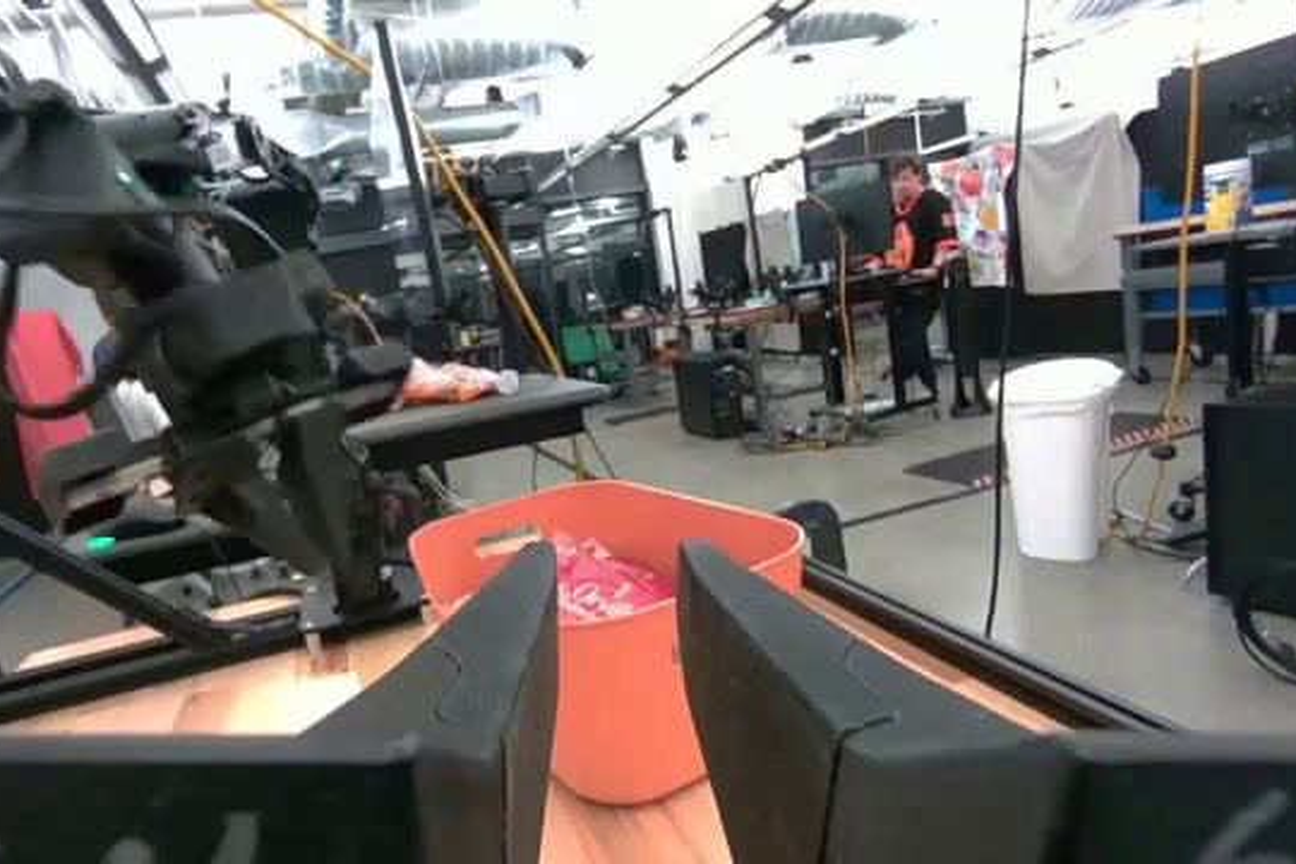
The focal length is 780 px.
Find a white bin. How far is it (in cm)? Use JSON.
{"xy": [1062, 392], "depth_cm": 237.7}
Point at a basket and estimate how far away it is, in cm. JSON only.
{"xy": [622, 752], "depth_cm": 41.7}
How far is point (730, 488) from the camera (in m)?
3.779
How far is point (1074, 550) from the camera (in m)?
2.461
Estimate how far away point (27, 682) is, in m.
0.706
